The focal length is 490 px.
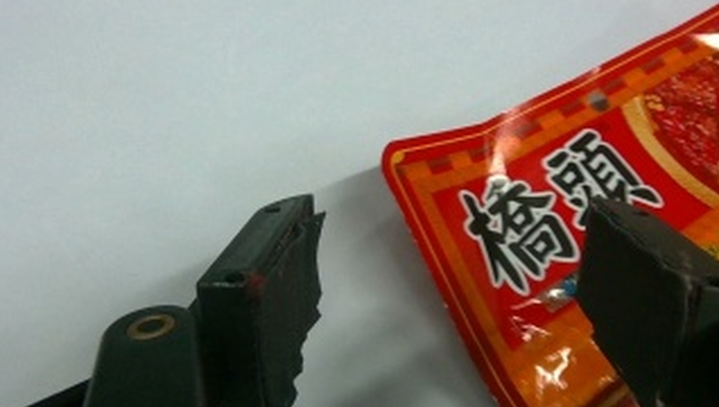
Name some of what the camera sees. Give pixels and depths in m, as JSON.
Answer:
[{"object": "red sauce packet", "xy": [539, 265], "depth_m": 0.130}]

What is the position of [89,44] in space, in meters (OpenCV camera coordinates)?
(-0.091, -0.054, 0.176)

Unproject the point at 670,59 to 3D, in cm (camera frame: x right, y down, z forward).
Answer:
(11.4, -5.3, 17.1)

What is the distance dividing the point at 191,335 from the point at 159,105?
4.60 inches

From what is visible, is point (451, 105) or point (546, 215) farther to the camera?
point (451, 105)

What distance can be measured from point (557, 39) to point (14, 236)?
7.83 inches

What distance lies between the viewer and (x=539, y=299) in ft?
0.411

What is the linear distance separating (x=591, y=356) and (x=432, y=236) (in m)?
0.050

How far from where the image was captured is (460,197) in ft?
0.454

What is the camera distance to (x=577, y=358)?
0.117 meters

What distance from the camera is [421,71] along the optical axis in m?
0.182

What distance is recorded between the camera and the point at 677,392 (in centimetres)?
6.8

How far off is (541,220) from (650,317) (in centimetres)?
6.4

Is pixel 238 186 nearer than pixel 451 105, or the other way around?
pixel 238 186

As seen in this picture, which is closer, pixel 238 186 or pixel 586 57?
pixel 238 186

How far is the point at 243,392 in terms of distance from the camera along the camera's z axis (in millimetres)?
73

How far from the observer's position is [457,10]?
20.3cm

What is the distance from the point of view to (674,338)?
67mm
